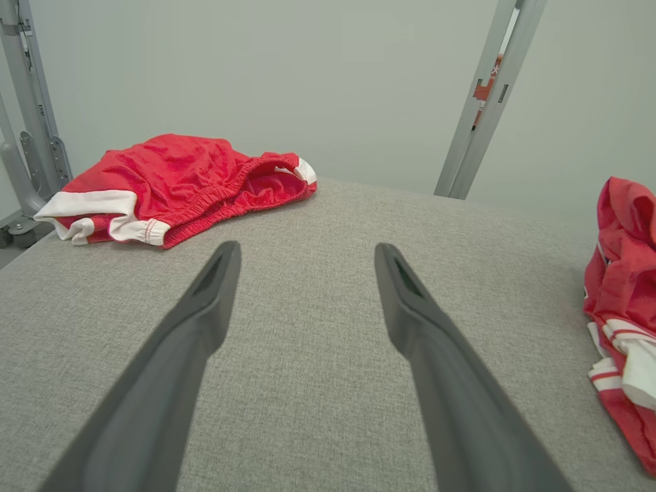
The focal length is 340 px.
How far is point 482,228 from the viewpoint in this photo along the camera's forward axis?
1.329ft

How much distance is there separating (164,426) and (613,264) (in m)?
0.317

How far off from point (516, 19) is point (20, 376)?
84.6 centimetres

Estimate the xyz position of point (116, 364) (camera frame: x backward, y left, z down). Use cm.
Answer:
(-19.9, 13.4, 7.6)

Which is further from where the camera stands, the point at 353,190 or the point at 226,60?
the point at 226,60

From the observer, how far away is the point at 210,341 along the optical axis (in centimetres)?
7.9

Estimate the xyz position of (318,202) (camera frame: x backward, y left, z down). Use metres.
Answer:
(-0.399, 0.012, -0.053)

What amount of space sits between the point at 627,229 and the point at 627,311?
0.063m

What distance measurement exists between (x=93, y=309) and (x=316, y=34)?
0.636 m

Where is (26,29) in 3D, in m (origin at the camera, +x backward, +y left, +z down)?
(-0.651, 0.691, -0.499)

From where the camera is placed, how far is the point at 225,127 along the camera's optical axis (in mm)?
750

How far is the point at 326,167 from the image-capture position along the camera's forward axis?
0.783 m

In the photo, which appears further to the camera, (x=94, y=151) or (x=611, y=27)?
(x=94, y=151)

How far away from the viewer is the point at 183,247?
0.971 feet

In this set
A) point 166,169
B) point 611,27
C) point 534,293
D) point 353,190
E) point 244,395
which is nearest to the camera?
point 244,395

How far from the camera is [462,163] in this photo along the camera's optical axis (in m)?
0.762

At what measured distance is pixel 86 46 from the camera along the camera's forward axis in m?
0.669

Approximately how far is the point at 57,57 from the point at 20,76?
10.7cm

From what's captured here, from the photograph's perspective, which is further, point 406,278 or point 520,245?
point 520,245

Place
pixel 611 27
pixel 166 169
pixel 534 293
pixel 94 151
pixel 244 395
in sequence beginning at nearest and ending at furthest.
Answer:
pixel 244 395 < pixel 534 293 < pixel 166 169 < pixel 611 27 < pixel 94 151

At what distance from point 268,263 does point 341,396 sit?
12.8 centimetres

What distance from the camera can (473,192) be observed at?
797 millimetres

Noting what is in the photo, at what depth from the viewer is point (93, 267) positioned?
26.3cm
